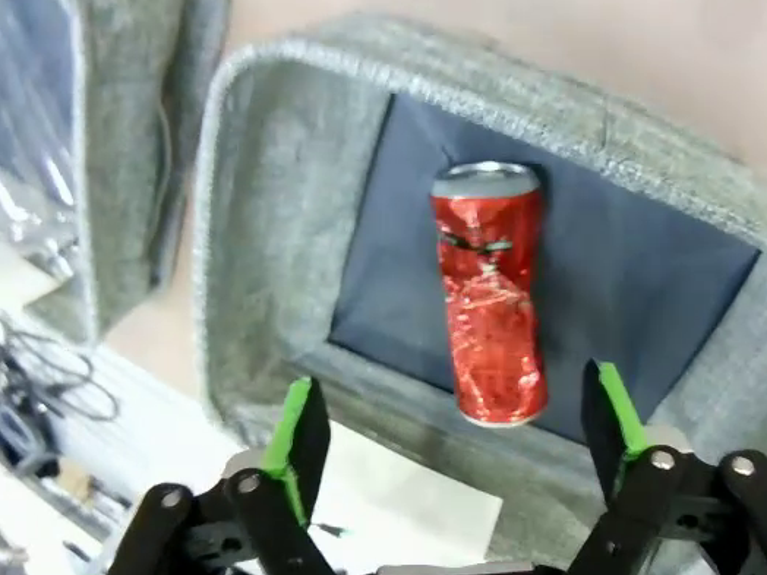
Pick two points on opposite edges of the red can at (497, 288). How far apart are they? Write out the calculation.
Physical size: about 13.2 cm
Endpoints: (482, 162), (514, 425)
Apparent size = sqrt((514 - 482)^2 + (425 - 162)^2) = 265 px
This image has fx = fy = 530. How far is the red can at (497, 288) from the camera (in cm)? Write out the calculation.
Distance from the camera = focal length * physical size / apparent size = 530 * 13.2 / 265 = 26.4 cm
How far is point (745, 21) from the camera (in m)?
0.207
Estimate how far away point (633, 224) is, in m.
0.259
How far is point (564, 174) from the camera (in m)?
0.257
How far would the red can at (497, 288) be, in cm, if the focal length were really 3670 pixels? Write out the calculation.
Distance from the camera = focal length * physical size / apparent size = 3670 * 13.2 / 265 = 182.8 cm
